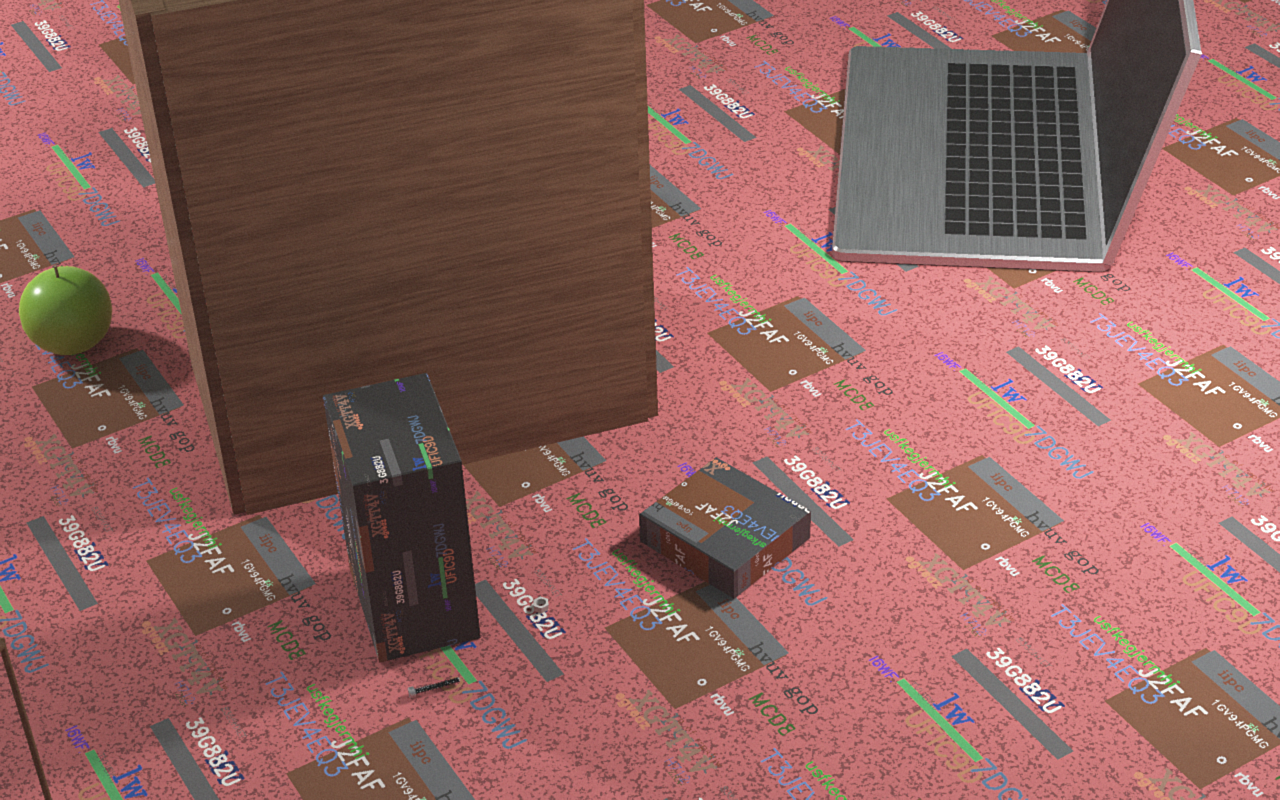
(1) How wide must the gripper open to fit around the box at (x=725, y=527)? Report lengths in m. Digits only.
Solution: 0.09
(2) Find the real distance, not the image one, between the laptop at (x=1010, y=145) and the bolt at (x=426, y=688). Report lengths in m. Digits only.
Solution: 0.75
(3) How far does the box at (x=725, y=527) lie from the point of view of this shot? Report lengths in m. Digits only.
Solution: 1.50
